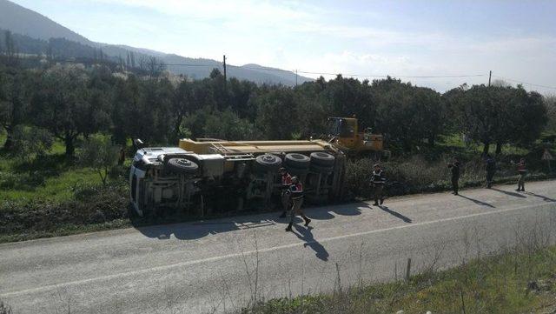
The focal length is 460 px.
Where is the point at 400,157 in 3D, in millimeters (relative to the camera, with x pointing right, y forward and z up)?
(6678, 25141, -47)

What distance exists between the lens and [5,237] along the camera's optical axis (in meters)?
10.8

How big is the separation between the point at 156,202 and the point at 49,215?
2738mm

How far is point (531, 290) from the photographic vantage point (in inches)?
297

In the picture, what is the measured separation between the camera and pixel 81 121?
31.7m

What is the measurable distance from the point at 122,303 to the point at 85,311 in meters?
0.58

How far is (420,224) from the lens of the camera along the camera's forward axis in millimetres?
13617

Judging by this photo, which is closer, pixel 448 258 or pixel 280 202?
pixel 448 258

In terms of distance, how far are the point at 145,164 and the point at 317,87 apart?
128 feet

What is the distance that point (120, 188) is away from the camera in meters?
14.7

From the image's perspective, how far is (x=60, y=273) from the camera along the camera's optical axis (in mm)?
8758

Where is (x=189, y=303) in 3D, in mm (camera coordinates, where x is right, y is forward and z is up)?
(-1481, 7773, -2452)

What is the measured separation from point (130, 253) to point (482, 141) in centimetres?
3100

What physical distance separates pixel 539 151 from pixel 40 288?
119 ft

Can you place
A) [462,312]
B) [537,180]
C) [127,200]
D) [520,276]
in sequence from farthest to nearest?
[537,180] → [127,200] → [520,276] → [462,312]

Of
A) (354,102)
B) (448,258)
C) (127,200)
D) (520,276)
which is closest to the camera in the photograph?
(520,276)

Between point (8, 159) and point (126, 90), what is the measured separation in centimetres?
1087

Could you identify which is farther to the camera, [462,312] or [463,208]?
[463,208]

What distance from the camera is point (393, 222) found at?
13758mm

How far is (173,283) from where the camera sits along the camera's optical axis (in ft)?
28.0

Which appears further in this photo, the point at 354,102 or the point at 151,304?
the point at 354,102

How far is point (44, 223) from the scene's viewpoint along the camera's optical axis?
1177 cm

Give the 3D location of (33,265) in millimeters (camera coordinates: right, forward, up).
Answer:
(-4814, 9109, -2138)
